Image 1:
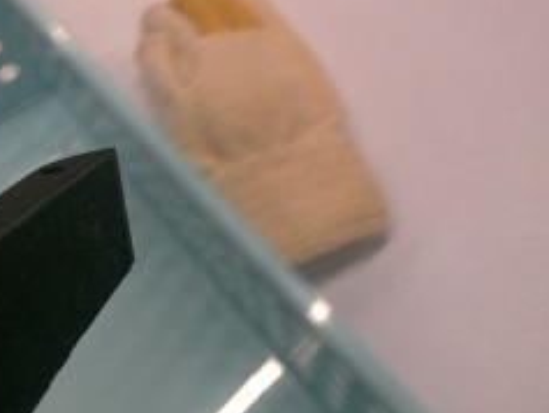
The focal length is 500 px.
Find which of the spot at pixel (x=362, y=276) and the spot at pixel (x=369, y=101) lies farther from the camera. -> spot at pixel (x=369, y=101)
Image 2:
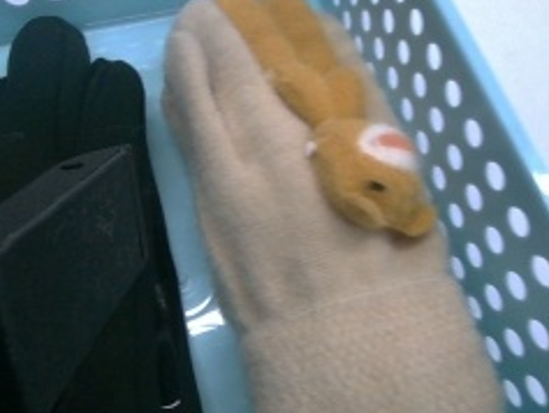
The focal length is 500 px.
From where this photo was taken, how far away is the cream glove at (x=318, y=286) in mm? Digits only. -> 149
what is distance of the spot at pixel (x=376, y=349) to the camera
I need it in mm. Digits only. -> 142
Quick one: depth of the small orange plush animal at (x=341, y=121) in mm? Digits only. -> 163
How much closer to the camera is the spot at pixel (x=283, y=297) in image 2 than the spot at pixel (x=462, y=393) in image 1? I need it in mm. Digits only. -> 42
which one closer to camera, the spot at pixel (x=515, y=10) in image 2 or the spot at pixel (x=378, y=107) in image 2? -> spot at pixel (x=378, y=107) in image 2
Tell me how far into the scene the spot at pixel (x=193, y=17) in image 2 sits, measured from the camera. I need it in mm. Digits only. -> 202
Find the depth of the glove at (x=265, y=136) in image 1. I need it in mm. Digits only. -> 231
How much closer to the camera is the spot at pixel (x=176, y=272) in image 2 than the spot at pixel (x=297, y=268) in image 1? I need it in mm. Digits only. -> 35
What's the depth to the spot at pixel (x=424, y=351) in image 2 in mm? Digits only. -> 144
